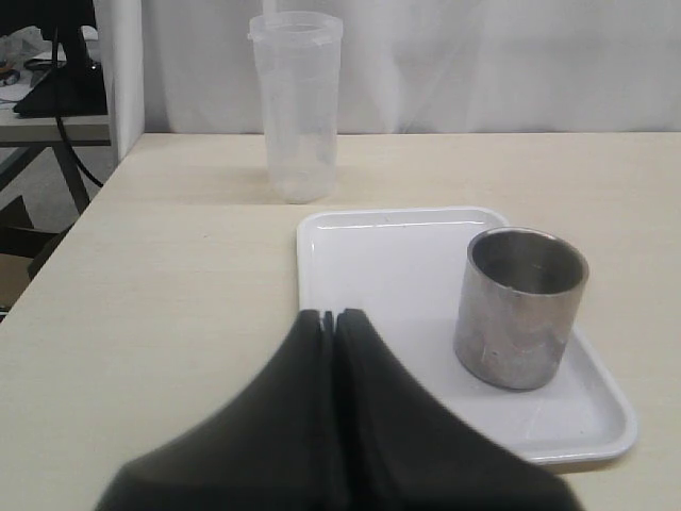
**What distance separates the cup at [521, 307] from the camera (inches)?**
It's roughly 12.3 inches from the lens.

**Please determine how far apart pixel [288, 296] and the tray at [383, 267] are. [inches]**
About 3.4 inches, straight-line.

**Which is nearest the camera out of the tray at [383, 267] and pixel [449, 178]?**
The tray at [383, 267] is nearer.

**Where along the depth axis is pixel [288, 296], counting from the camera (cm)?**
Estimated at 41.7 centimeters.

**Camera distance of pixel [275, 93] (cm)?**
47.3 centimeters or so.

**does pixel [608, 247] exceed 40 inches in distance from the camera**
No

